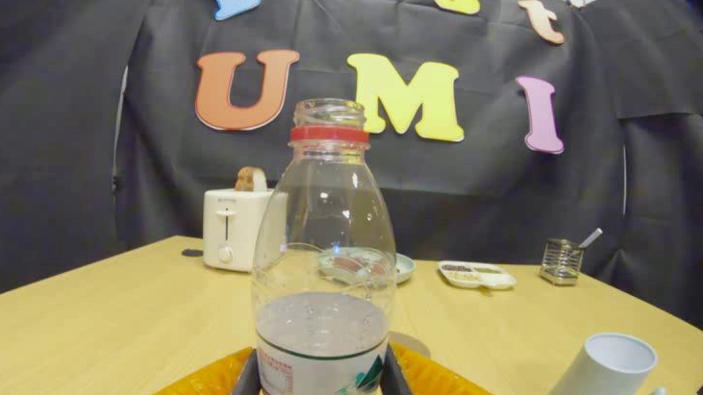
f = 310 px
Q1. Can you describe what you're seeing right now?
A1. I see an open clear bottle up close, with a toaster, some dishes and a cup on a wooden table, and colorful letters on a black backdrop.

Q2. Who's farther from the camera here, the light wood-grain table near x=79, y=334 or the toaster near x=236, y=229?
A2. the toaster

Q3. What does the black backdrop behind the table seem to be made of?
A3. Fabric, by the look of it.

Q4. How far is the toaster near x=236, y=229 to the light wood-grain table near x=79, y=334? Give it in centimeters.
A4. 34.2 centimetres

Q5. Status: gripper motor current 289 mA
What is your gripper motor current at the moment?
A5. My gripper motor current is 289 mA.

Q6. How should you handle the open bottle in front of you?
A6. Keep it upright and grip gently.

